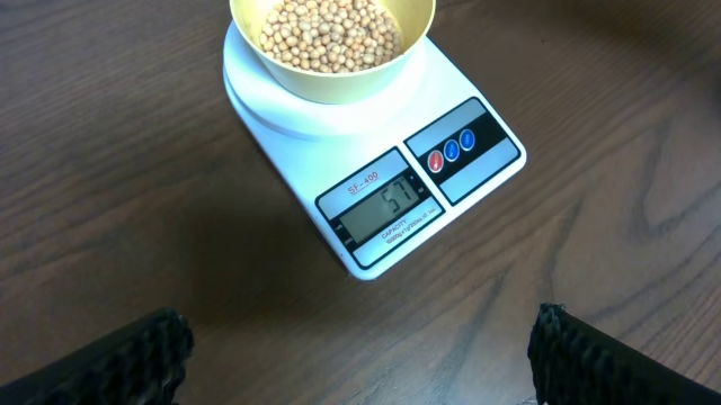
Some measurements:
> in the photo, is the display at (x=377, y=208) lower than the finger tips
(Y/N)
N
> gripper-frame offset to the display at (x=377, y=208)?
1.0 centimeters to the right, 3.5 centimeters down and 14.0 centimeters forward
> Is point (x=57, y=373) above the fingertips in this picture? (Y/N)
N
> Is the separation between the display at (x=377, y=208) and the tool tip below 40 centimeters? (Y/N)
Y
